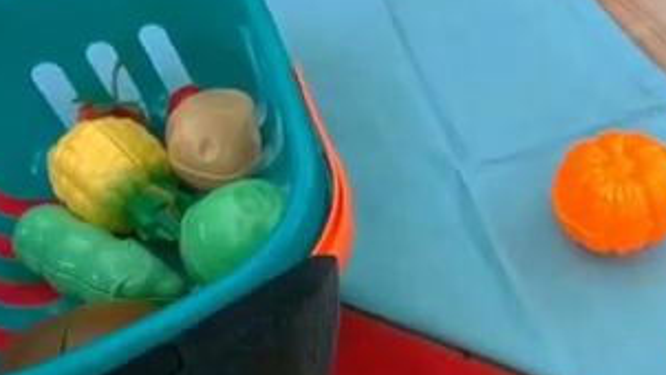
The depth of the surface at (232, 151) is 0.327 m.
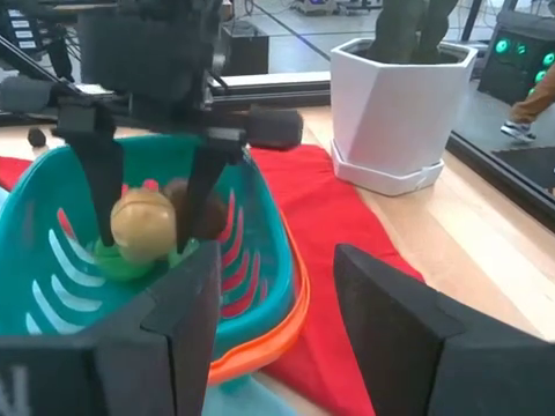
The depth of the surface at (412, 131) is 0.389 m.
